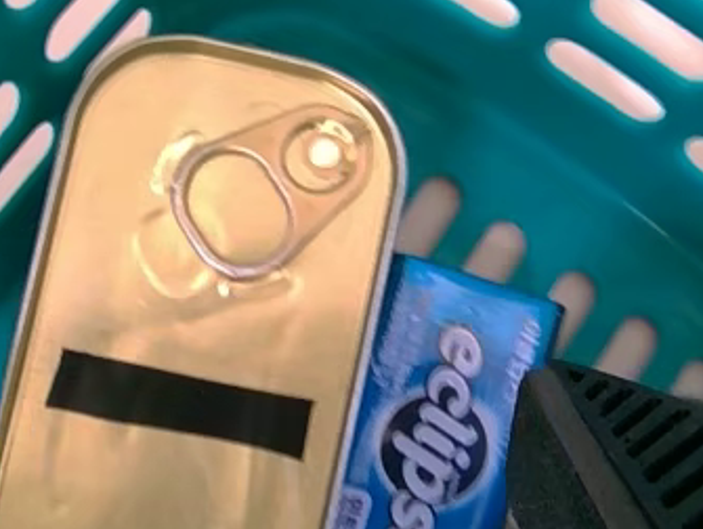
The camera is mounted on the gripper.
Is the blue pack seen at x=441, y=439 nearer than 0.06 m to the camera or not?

no

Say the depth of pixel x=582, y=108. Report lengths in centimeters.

17.7 cm

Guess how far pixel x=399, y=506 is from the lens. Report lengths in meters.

0.158 m

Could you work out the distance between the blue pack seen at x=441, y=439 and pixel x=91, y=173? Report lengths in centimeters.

8.3 cm

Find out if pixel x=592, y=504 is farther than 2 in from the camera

yes

